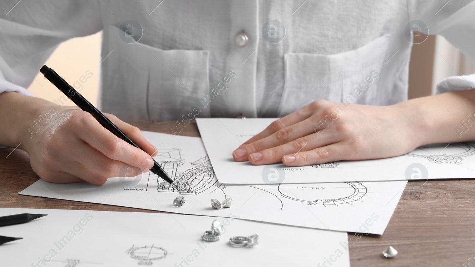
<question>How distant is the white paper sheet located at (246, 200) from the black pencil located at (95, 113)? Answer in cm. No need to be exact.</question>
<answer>13 cm.</answer>
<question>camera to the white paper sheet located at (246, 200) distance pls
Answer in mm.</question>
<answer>403 mm.</answer>
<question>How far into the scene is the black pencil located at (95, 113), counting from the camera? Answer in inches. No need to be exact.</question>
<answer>17 in.</answer>
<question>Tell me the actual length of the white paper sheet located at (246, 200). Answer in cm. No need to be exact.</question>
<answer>27 cm.</answer>
